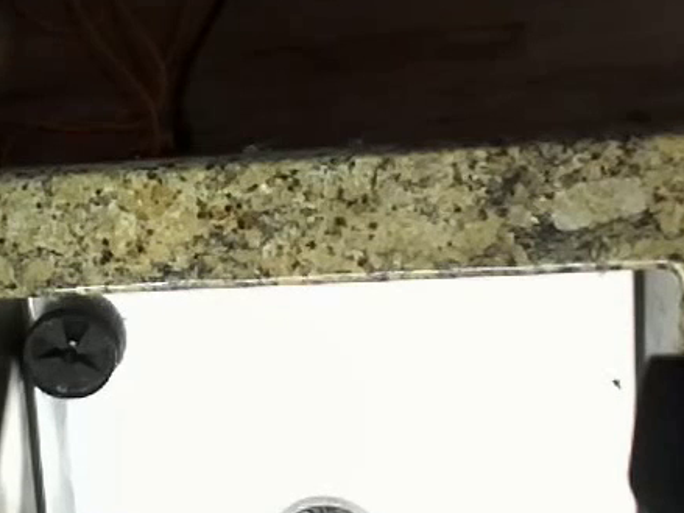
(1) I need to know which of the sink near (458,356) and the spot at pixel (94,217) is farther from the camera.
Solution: sink near (458,356)
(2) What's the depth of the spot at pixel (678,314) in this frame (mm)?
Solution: 837
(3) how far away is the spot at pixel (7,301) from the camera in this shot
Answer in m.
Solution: 0.889
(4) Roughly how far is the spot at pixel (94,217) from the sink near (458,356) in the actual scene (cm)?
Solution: 34.1
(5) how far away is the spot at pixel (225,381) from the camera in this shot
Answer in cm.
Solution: 101.3
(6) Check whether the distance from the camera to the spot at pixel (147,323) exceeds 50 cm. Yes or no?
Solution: Yes.
